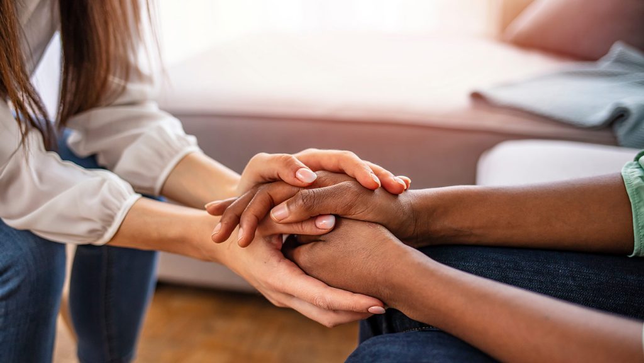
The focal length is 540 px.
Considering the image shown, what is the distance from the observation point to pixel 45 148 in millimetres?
849

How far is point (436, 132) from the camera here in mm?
1147

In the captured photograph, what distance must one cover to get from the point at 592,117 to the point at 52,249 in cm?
101

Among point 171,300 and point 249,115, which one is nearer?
point 249,115

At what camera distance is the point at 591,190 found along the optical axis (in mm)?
746

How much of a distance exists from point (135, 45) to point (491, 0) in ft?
5.80

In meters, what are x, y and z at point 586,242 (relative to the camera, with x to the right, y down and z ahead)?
(0.36, 0.08, 0.73)

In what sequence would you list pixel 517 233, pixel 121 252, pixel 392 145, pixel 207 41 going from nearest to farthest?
pixel 517 233
pixel 121 252
pixel 392 145
pixel 207 41

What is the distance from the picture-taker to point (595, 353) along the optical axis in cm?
50

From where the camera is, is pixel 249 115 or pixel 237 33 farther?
pixel 237 33

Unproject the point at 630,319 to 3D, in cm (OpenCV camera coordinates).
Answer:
(30, 13, 53)

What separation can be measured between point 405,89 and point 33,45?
2.52ft

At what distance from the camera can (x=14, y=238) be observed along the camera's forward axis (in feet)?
2.59

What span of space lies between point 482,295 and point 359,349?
145 mm

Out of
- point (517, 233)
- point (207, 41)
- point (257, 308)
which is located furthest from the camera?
point (207, 41)

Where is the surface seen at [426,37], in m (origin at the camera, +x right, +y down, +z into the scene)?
(0.36, -0.49, 1.87)

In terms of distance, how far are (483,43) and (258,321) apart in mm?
1136

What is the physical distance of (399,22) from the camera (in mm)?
2441

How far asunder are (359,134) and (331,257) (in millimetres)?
494

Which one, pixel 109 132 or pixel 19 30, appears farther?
pixel 109 132

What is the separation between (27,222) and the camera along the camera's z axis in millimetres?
773

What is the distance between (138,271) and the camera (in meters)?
1.00

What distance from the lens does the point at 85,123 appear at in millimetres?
984
